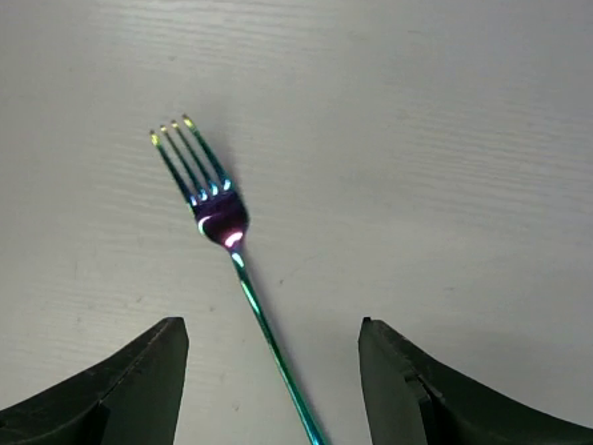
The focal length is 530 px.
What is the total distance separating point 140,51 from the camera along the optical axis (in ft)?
0.76

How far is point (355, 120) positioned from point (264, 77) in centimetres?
4.3

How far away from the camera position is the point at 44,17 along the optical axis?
234 millimetres

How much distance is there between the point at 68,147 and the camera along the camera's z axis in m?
0.24

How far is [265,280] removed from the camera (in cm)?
24.1

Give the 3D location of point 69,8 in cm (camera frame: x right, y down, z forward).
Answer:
(-10.0, -9.5, 23.2)

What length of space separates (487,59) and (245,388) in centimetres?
18.0

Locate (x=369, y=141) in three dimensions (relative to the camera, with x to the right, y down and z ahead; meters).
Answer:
(0.031, -0.034, 0.227)

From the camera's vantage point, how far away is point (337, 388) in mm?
244

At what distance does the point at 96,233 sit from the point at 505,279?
18.7 centimetres

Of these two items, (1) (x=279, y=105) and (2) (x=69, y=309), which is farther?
(2) (x=69, y=309)

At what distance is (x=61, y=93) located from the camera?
23.8 cm

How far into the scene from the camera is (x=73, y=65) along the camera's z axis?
23.5 centimetres

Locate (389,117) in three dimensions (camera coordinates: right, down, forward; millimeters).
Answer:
(39, -43, 224)

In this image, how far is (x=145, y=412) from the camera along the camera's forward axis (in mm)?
101

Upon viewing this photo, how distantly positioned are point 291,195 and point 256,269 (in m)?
0.04

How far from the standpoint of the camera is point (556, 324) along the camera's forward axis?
0.23m

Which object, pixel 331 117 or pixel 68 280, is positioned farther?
pixel 68 280

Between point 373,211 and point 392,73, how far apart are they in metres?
0.06

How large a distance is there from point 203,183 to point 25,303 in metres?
0.11

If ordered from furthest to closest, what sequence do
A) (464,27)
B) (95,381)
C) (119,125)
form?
(119,125), (464,27), (95,381)

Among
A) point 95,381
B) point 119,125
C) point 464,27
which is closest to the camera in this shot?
point 95,381
